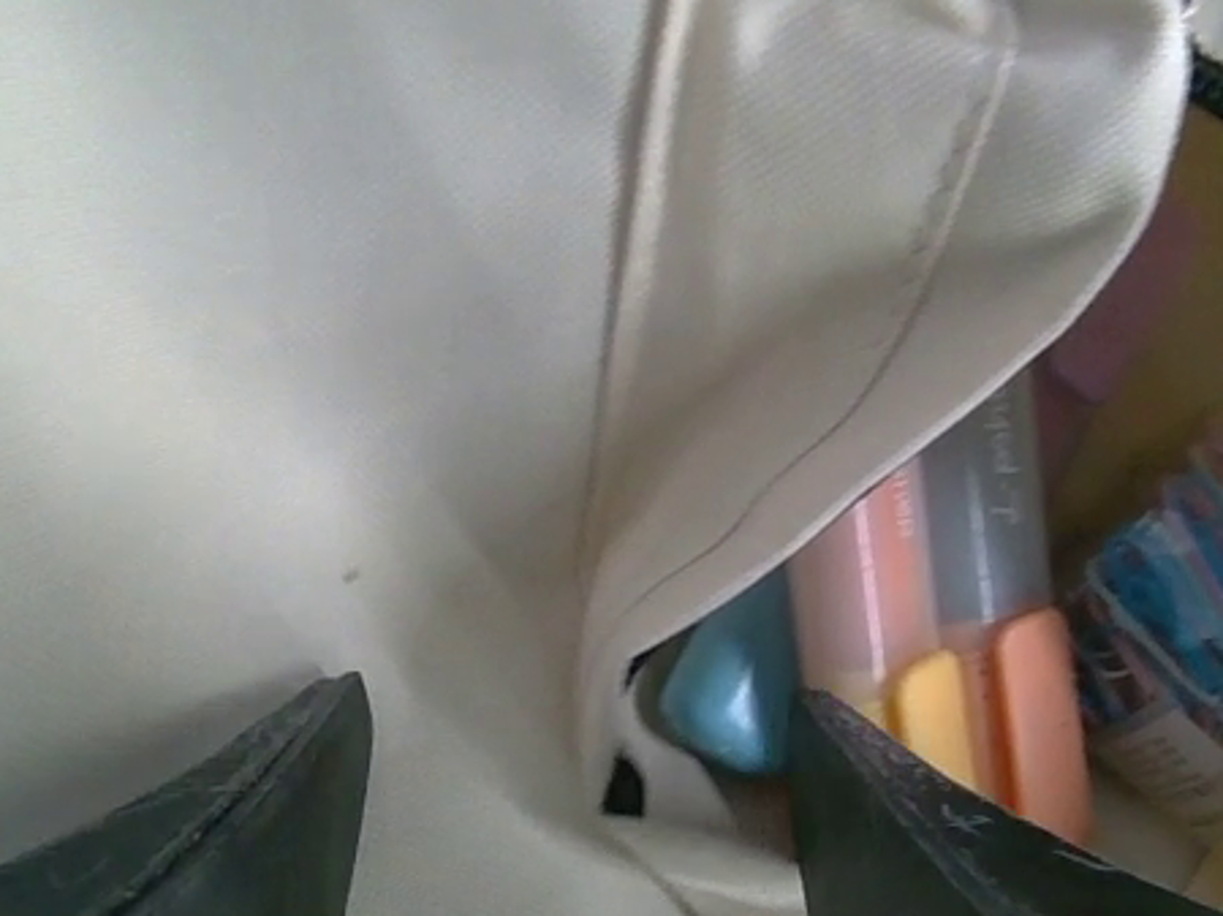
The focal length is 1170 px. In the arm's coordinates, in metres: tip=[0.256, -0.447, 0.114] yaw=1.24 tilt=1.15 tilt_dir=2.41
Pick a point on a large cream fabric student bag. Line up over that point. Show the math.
Large cream fabric student bag: pixel (9, 159)
Spot straight below the gripper: (512, 713)
Offset right in the picture ≈ -0.069 m
Offset up in the picture ≈ 0.056 m
Picture right, in the arm's axes = (cos(yaw), sin(yaw)) = (cos(1.24), sin(1.24)) = (0.325, 0.946)
Picture up, in the arm's axes = (-sin(yaw), cos(yaw)) = (-0.946, 0.325)
Move = offset right · picture right + offset up · picture up = -0.069 · (0.325, 0.946) + 0.056 · (-0.946, 0.325) = (-0.075, -0.047) m
Target = tip + move = (0.256, -0.447) + (-0.075, -0.047) = (0.181, -0.494) m
Distance to move = √((-0.075)² + (-0.047)²) = 0.089 m
Lined up to begin with (within 0.02 m)? 0.089 ≥ 0.02, so no
